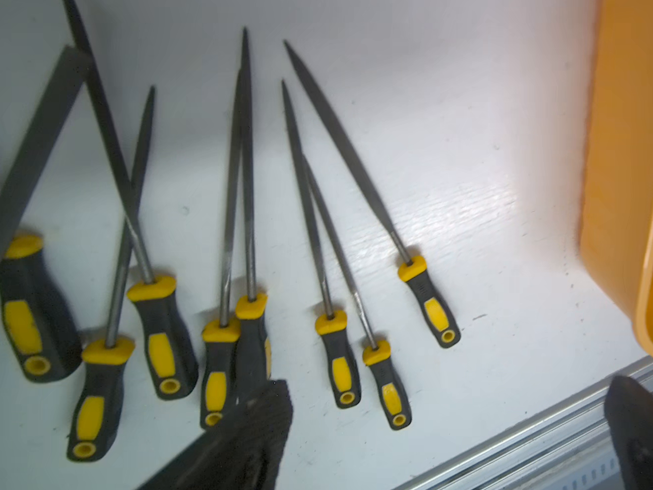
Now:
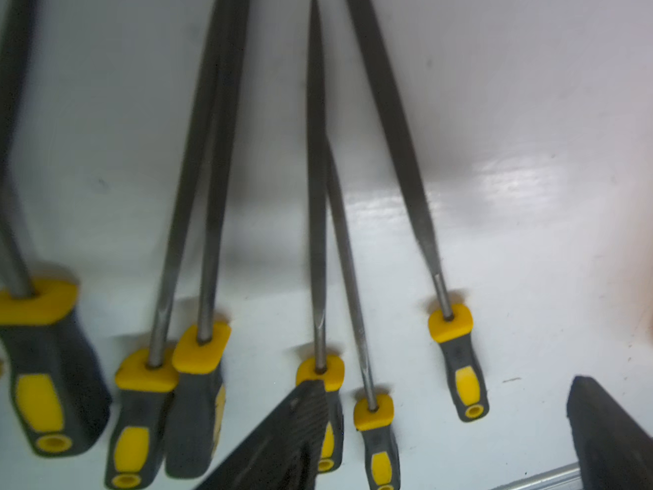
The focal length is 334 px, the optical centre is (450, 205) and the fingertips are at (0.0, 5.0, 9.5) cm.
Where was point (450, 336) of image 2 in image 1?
[411, 275]
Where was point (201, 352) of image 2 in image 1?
[252, 306]
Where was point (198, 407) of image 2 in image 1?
[255, 348]
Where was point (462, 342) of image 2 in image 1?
[423, 281]
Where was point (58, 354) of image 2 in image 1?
[169, 320]
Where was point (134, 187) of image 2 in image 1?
[202, 208]
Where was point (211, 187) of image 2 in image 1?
[244, 198]
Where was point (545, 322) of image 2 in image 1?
[488, 263]
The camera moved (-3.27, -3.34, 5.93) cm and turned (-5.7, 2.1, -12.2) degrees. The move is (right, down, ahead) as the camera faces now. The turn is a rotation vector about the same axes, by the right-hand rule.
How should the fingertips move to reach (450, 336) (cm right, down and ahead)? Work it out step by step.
Match in image 1: (411, 275)
Lens distortion: small
Without the rotation = (411, 275) rotated by (5.7, -2.1, 12.2) degrees = (389, 230)
Disparity in y = 230 - 336 = -106 px
Pixels from centre = 230 - 205 = 25 px
Depth = (focal length · move down - pixels from centre · move ahead) / disparity = (334 · (-3.34) - 25 · 5.93) / (-106) = (-1115.56 - 148.25) / (-106) = -1263.81 / (-106) = 11.9 cm
Right of the camera ≈ 0.0 cm
Down from the camera ≈ 4.4 cm
Offset = (right, down, depth) - fingertips = (0.0, 4.4, 11.9) - (0.0, 5.0, 9.5) = (0.0, -0.6, 2.4) cm
If I closed now, would that point be between the fingertips? no
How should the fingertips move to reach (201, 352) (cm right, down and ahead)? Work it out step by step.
Match in image 1: (252, 306)
Lens distortion: small
Without the rotation = (252, 306) rotated by (5.7, -2.1, 12.2) degrees = (225, 228)
Disparity in y = 228 - 352 = -124 px
Pixels from centre = 228 - 205 = 23 px
Depth = (focal length · move down - pixels from centre · move ahead) / disparity = (334 · (-3.34) - 23 · 5.93) / (-124) = (-1115.56 - 136.39) / (-124) = -1251.95 / (-124) = 10.1 cm
Right of the camera ≈ -7.5 cm
Down from the camera ≈ 4.2 cm
Offset = (right, down, depth) - fingertips = (-7.5, 4.2, 10.1) - (0.0, 5.0, 9.5) = (-7.5, -0.8, 0.6) cm
If I closed now, would that point be between the fingertips? no
